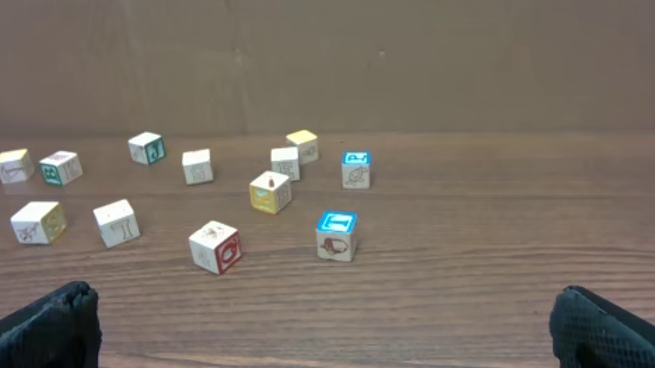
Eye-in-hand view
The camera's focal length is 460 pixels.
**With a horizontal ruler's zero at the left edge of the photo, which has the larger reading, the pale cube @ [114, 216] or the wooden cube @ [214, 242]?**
the wooden cube

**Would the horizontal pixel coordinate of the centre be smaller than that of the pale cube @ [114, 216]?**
no

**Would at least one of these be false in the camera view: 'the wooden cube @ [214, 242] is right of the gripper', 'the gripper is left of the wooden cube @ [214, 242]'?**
yes

